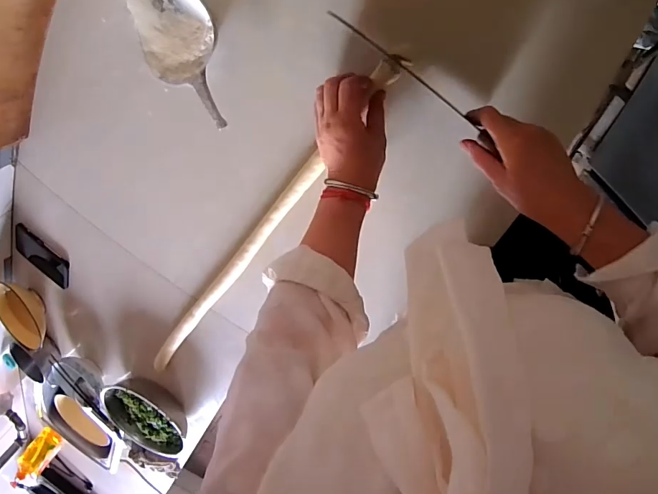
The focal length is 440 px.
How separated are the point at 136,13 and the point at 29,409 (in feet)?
4.913

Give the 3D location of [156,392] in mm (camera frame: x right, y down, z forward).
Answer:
(-392, 343, 923)

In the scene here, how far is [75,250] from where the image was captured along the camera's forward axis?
0.765 meters

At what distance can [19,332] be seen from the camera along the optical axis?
0.870m

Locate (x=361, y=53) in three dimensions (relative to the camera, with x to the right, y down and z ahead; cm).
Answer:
(3.6, -21.5, 45.9)

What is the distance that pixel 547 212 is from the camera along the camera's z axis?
36.2cm

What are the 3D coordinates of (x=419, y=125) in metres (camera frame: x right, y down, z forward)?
(0.103, -0.136, 0.478)

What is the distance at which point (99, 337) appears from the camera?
890mm

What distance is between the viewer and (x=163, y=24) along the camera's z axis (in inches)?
19.85

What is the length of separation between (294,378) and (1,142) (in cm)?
67.9

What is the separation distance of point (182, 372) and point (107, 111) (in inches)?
20.67

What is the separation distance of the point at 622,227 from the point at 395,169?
0.256m

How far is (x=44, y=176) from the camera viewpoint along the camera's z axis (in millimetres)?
701

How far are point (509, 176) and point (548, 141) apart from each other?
5.1 cm

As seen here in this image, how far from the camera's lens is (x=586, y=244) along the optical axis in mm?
343

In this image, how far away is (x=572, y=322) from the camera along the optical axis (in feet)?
0.829

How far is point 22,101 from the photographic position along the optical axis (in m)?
0.610

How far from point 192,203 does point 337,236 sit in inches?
10.16
